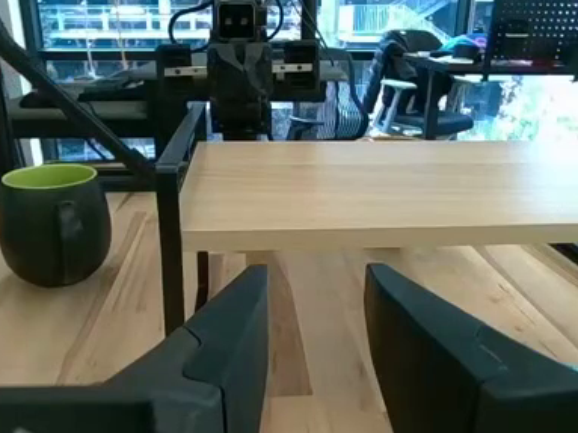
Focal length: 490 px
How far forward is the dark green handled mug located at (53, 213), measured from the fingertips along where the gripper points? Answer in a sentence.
The gripper's remaining advance to be level with the dark green handled mug located at (53, 213) is 313 millimeters.
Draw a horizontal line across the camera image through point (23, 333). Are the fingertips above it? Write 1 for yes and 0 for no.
1.
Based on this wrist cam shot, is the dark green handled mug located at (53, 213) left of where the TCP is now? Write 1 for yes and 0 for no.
1
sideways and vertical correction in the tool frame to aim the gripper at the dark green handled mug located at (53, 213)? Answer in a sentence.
In the gripper frame, pointing the fingers straight at the dark green handled mug located at (53, 213) calls for a shift of 214 millimeters left and 111 millimeters down.
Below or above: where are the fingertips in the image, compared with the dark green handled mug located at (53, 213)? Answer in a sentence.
In the image, the fingertips are below the dark green handled mug located at (53, 213).
